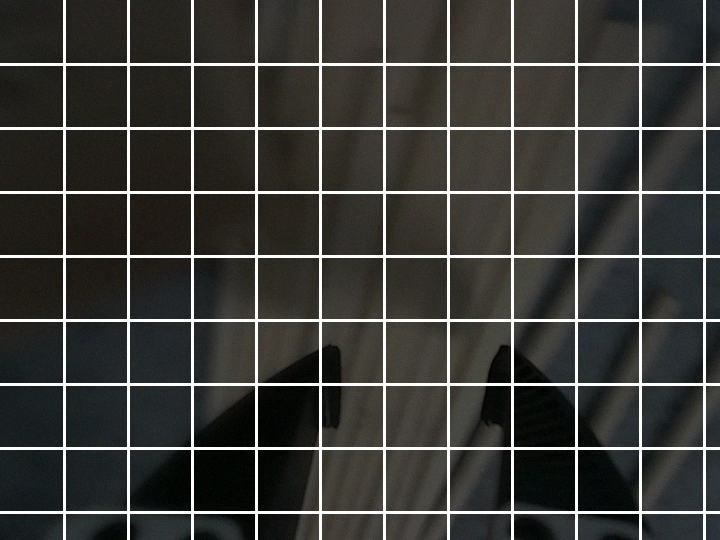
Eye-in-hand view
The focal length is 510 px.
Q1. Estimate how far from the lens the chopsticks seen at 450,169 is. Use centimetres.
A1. About 13.3cm

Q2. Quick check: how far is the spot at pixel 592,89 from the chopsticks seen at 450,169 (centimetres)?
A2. About 4.0cm

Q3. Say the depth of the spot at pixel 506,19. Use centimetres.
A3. About 12.0cm

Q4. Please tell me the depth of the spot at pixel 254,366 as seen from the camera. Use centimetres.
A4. About 15.1cm

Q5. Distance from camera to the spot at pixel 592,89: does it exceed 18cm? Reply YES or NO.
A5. NO

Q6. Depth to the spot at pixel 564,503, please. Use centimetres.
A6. About 8.0cm

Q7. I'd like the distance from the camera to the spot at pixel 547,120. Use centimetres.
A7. About 13.0cm

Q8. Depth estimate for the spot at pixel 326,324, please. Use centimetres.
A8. About 14.8cm

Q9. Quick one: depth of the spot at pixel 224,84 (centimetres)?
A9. About 12.4cm

